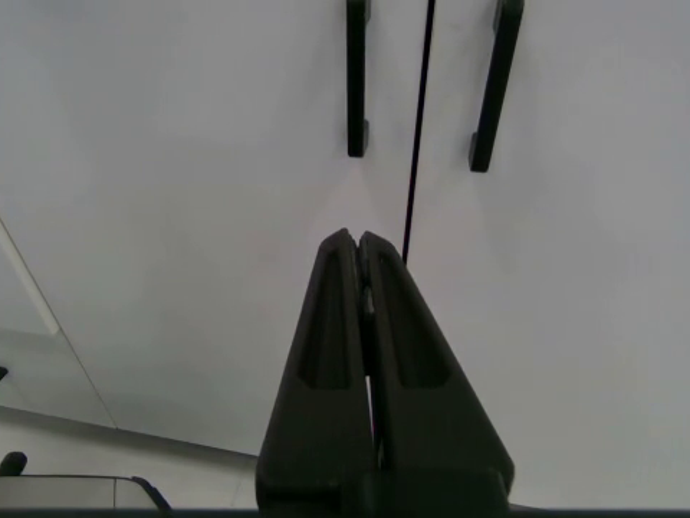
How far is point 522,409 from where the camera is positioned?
0.492m

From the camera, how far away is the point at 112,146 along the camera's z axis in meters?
0.368

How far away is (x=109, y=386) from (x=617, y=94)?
0.637m

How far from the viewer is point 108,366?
579 millimetres

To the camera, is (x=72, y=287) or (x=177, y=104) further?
(x=72, y=287)

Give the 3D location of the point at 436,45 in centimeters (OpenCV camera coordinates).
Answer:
(5.5, -13.0, 28.9)

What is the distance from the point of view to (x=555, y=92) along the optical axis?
296 mm

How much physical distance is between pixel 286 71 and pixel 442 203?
5.78 inches

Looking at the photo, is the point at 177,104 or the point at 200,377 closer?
the point at 177,104

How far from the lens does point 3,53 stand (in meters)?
0.332

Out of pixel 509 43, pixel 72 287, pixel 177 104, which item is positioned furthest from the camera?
pixel 72 287

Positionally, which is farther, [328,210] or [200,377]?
[200,377]

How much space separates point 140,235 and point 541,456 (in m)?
0.493

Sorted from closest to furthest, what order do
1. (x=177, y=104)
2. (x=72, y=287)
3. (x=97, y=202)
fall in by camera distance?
(x=177, y=104) < (x=97, y=202) < (x=72, y=287)

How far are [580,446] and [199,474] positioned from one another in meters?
0.511

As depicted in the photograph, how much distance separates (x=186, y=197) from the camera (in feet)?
1.277

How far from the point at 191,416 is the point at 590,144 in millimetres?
555

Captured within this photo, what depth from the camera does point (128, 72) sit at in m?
0.327

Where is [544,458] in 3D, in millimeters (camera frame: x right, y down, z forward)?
(225, 226, 540)

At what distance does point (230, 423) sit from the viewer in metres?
0.608

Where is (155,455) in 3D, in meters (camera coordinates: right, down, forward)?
(-0.288, 0.299, 0.698)

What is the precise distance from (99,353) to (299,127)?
41.4 cm

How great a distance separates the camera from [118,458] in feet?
2.281
